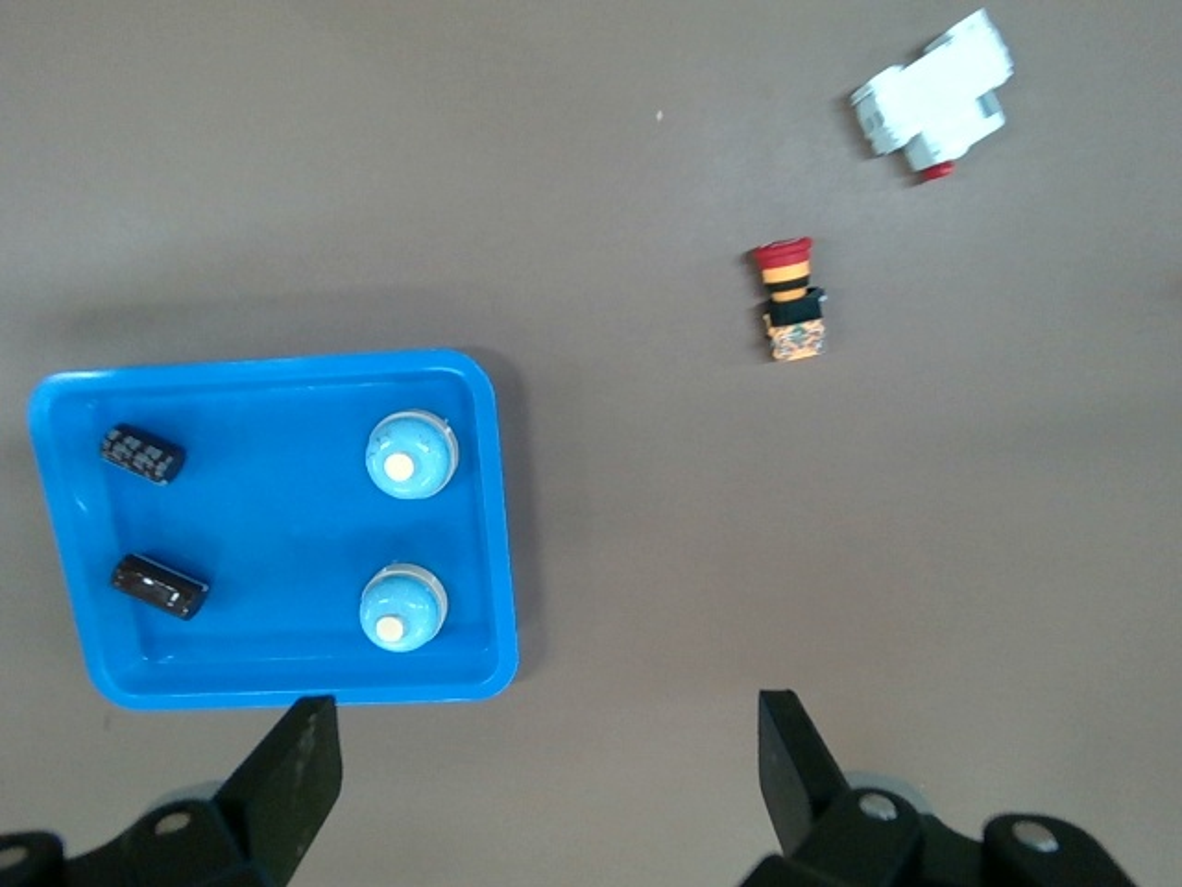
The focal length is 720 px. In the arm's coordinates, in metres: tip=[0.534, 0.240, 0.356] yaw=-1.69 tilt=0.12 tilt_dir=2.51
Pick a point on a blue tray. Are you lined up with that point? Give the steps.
Blue tray: at (272, 516)
Spot straight below the gripper: (603, 421)
Gap right in the picture ≈ -0.251 m
Gap up in the picture ≈ -0.071 m
Picture right, in the arm's axes = (cos(yaw), sin(yaw)) = (cos(-1.69), sin(-1.69)) = (-0.119, -0.993)
Picture up, in the arm's axes = (-sin(yaw), cos(yaw)) = (0.993, -0.119)
Move = gap right * picture right + gap up * picture up = -0.251 * (-0.119, -0.993) + (-0.071) * (0.993, -0.119) = (-0.041, 0.258) m
Goal = tip + move = (0.534, 0.240) + (-0.041, 0.258) = (0.493, 0.498) m
Length of the move = sqrt((-0.041)^2 + 0.258^2) = 0.261 m
Lined up (within 0.02 m)? 0.261 >= 0.02, so no
